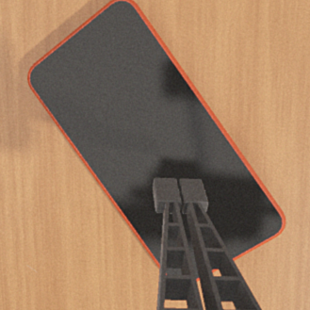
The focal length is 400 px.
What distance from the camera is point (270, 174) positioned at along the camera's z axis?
211 mm

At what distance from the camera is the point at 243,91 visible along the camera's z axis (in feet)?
0.671

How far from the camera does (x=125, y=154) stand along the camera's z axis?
205mm

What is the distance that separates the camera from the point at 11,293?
0.233 metres

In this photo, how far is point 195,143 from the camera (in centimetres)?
20.2

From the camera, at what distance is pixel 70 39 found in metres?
0.197

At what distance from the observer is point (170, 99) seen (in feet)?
0.653

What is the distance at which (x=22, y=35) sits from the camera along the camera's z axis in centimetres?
20.6
